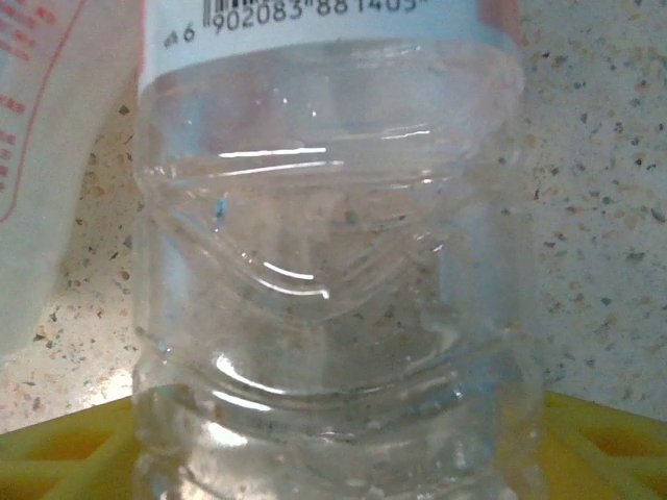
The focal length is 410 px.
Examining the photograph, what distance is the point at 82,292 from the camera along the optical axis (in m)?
0.116

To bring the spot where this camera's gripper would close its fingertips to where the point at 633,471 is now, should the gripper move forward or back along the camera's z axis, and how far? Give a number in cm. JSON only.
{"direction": "back", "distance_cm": 3.6}

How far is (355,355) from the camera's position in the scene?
0.348ft

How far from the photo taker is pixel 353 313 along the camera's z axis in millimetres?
107

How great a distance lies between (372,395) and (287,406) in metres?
0.020

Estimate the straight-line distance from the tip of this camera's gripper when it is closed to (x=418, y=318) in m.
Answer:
0.030

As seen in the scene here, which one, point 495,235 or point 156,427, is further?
point 495,235

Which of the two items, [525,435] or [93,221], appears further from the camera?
[93,221]

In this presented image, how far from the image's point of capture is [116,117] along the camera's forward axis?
11.9cm

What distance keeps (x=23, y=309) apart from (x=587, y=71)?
16.9 centimetres

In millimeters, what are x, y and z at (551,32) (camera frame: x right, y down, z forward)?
(57, -59, 107)

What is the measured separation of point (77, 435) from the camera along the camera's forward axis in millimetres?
71

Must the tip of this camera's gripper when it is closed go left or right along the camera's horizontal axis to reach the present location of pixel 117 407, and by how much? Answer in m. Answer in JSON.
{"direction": "left", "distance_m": 0.043}

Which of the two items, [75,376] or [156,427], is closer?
[156,427]

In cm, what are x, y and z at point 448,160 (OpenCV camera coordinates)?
(2.9, -2.4, 10.5)

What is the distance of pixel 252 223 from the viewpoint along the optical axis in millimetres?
107

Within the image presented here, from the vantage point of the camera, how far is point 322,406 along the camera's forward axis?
0.310 feet

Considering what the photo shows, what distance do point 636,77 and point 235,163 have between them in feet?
0.346

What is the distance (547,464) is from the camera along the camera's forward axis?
0.228 feet

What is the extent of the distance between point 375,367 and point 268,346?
0.028m

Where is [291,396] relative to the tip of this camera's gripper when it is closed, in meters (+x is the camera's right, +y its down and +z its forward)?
(-0.012, -0.001, 0.003)

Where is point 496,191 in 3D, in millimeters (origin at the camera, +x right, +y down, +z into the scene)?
(42, -16, 105)

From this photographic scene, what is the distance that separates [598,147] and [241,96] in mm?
92

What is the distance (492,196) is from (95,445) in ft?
0.332

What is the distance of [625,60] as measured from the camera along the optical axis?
10.4 cm
